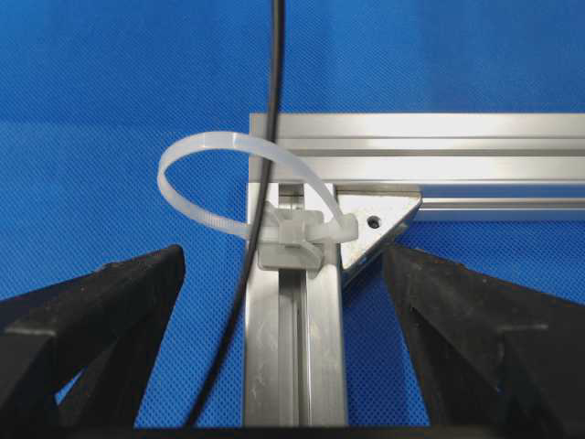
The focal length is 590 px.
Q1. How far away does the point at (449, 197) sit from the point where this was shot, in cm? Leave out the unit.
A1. 20.1

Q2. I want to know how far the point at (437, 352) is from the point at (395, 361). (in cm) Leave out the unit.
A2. 7.0

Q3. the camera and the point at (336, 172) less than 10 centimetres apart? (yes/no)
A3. No

